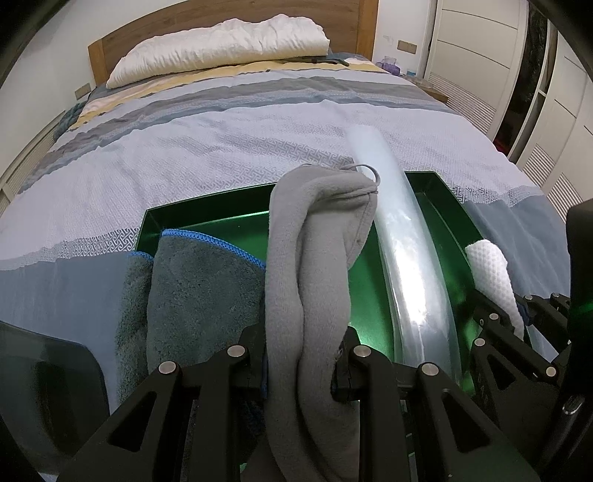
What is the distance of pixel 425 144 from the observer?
329 millimetres

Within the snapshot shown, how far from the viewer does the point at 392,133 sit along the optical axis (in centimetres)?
34.0

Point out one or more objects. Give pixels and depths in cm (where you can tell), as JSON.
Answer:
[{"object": "green tray", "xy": [208, 223], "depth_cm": 20.7}, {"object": "grey fleece cloth", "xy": [308, 267], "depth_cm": 9.5}, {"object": "wooden headboard", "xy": [100, 56]}, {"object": "white crumpled pillow", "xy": [222, 45]}, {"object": "dark grey-teal towel", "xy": [193, 297], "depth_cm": 11.3}]

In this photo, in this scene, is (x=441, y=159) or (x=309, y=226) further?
(x=441, y=159)

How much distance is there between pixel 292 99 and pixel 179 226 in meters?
0.387

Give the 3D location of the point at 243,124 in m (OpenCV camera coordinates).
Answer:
(-0.090, -0.210, 0.337)

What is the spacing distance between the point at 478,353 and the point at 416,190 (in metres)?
0.205

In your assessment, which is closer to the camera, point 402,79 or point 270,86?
point 270,86

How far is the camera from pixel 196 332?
0.345 feet

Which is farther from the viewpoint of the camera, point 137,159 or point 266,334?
point 137,159

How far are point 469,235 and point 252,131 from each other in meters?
0.327

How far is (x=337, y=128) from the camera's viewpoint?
0.331 metres

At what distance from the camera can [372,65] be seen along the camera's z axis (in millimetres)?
810

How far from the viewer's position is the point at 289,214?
100 mm

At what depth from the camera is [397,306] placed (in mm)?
146

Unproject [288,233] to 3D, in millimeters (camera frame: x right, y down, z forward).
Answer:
(-4, -7, 96)

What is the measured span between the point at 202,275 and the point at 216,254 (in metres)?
0.014

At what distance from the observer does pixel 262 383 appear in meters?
0.069
